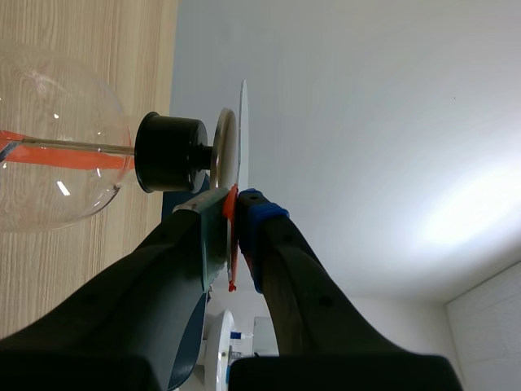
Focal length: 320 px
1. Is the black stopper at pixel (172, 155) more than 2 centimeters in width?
yes
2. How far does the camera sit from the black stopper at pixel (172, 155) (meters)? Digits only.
0.139
